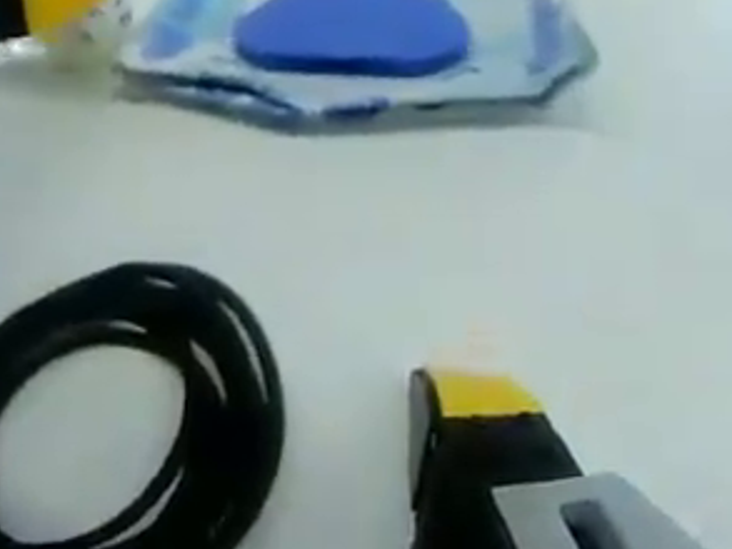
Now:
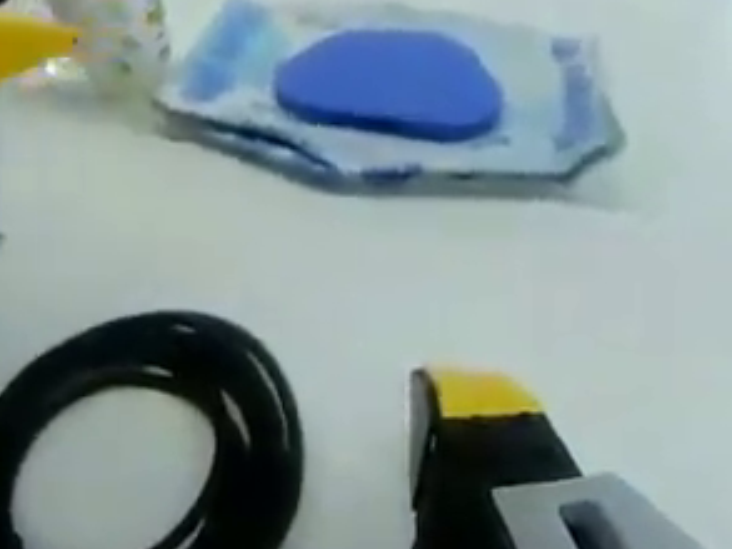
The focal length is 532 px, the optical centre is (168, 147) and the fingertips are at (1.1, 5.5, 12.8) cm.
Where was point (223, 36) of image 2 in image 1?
out of view
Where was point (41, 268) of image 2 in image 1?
[8, 237]
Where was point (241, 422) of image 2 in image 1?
[216, 376]
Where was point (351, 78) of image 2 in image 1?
[312, 25]
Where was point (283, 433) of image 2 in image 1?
[260, 386]
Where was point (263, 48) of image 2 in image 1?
[221, 5]
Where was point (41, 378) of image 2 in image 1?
[11, 339]
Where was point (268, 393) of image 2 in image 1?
[242, 344]
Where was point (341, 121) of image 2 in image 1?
[303, 66]
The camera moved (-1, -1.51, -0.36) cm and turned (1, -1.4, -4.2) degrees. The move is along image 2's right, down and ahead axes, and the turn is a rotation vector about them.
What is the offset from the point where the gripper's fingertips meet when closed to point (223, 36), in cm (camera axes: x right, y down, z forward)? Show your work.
Same point in image 1: out of view, so can't triangulate
Depth ~ 28.6 cm
Right of the camera = (x - centre x) * depth / focal length = (223 - 168) * 28.6 / 532 = 3.0 cm
Down from the camera = (y - centre y) * depth / focal length = (36 - 147) * 28.6 / 532 = -6.0 cm
Offset = (right, down, depth) - fingertips = (3.0, -6.0, 28.6) - (1.1, 5.5, 12.8) = (1.9, -11.5, 15.8) cm
Between the fingers? no
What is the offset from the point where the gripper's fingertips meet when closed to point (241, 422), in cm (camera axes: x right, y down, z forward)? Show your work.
Same point in image 1: (216, 376)
Lens distortion: too large to triangulate
Depth ~ 13.5 cm
Right of the camera ~ 2.0 cm
Down from the camera ~ 7.8 cm
Offset = (right, down, depth) - fingertips = (2.0, 7.8, 13.5) - (1.1, 5.5, 12.8) = (0.9, 2.3, 0.7) cm
Between the fingers? no
